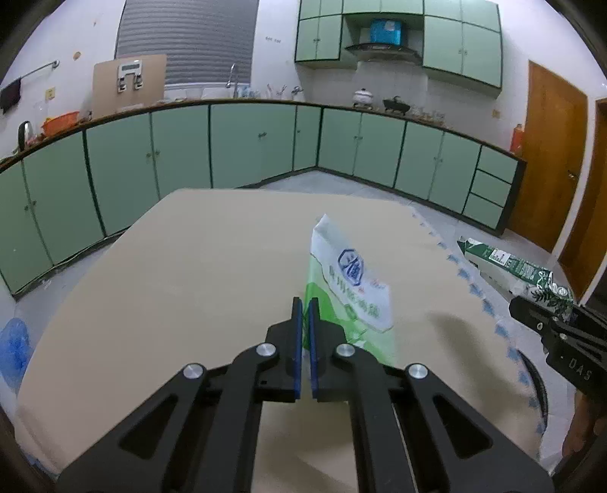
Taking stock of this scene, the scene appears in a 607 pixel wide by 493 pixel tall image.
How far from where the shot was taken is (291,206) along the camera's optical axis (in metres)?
0.432

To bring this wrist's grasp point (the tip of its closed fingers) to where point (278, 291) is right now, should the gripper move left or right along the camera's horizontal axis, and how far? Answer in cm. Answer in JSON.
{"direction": "left", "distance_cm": 3.0}

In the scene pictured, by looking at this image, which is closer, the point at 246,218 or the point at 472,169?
the point at 246,218

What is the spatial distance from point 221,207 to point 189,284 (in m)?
0.212

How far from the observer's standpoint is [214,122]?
1.384 meters

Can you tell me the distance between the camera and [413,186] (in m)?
2.025

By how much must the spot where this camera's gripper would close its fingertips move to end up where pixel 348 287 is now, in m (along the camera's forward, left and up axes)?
(0.035, -0.031, 0.007)

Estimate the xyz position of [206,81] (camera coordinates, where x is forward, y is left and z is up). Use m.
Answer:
(1.565, 0.900, 1.524)

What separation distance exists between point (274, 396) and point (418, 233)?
387mm

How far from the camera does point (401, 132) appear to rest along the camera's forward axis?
1856 millimetres

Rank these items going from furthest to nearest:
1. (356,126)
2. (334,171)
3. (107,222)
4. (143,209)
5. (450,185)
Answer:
(334,171) → (356,126) → (450,185) → (143,209) → (107,222)

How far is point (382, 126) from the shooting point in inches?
76.57

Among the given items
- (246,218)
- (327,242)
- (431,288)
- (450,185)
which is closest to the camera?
(327,242)

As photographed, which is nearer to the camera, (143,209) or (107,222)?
(107,222)

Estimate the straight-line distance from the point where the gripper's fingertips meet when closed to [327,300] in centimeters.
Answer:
2.0

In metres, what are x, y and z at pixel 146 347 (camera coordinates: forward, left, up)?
(0.168, 0.150, -0.093)

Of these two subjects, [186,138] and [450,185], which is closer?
[186,138]

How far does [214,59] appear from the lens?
1492 millimetres

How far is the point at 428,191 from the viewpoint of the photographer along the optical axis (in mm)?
1948

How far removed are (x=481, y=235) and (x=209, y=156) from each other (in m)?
2.349

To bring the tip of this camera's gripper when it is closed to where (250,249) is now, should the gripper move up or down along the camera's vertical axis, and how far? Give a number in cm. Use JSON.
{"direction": "up", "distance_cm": 3.5}

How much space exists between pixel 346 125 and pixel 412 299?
2.365m

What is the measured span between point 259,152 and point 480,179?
1.969 meters

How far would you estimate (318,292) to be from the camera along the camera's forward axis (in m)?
0.140

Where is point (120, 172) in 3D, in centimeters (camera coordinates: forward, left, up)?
(100.4, 110.6, 45.5)

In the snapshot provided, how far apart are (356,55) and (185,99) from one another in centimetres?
202.2

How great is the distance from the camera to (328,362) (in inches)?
3.10
